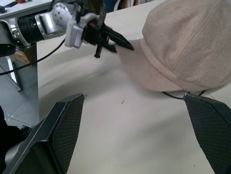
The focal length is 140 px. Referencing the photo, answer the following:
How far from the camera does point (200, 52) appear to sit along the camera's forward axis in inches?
9.16

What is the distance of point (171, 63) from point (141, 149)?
6.36 inches

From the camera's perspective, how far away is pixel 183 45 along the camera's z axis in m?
0.23

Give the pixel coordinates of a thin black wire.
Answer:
(173, 97)

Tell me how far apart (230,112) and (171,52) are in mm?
202

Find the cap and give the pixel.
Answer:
[187,44]

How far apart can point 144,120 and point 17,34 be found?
32.3 centimetres

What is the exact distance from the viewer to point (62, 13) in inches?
11.13

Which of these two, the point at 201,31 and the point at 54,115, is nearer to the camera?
the point at 54,115

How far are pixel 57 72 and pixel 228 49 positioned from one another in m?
0.41

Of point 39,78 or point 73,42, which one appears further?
point 39,78

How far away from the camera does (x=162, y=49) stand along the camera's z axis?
0.26 m

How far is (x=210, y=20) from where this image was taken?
0.22 metres

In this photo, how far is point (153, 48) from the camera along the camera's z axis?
282 millimetres

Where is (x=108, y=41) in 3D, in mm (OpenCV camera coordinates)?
(-12, -96, 301)

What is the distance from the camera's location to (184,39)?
0.754 feet

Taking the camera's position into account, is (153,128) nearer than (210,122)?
No

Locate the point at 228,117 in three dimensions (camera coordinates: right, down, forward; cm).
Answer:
(5.2, 1.4, 6.4)

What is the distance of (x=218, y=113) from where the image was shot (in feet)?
0.22
